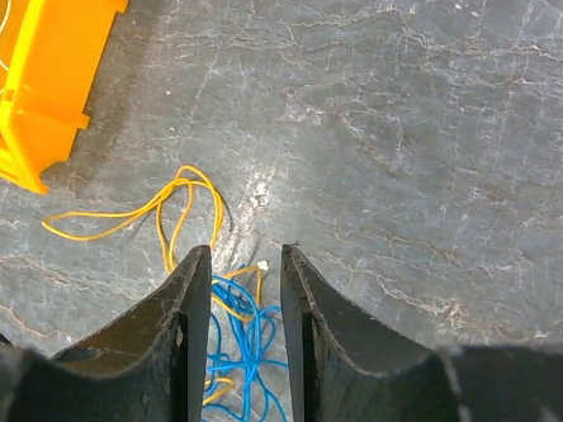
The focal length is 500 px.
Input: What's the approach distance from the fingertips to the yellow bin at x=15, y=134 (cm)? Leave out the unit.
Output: 13.7
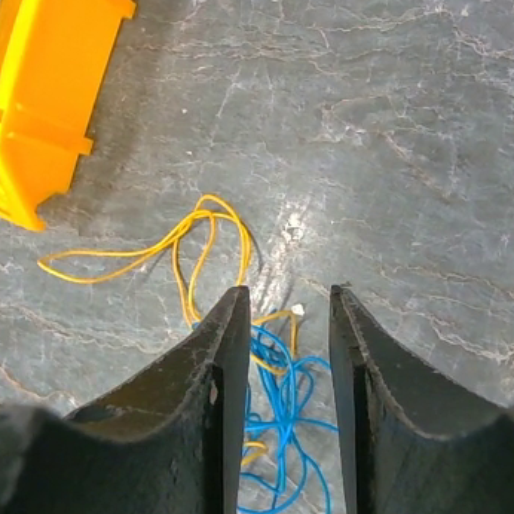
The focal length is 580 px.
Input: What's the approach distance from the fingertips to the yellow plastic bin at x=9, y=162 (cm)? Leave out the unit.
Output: 13.8
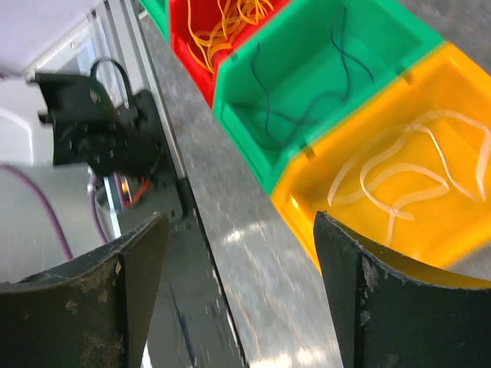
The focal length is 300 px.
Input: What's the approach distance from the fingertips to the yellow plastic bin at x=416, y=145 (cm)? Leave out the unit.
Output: 11.6
